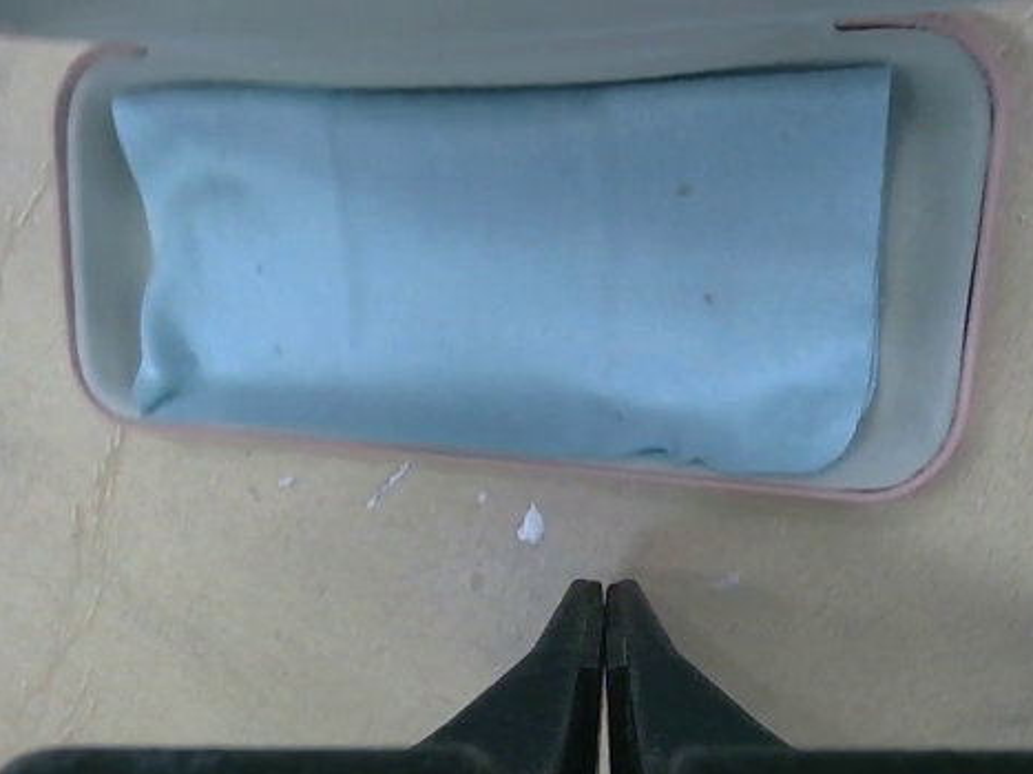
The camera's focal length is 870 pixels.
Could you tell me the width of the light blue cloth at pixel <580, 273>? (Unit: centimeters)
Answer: 6.2 cm.
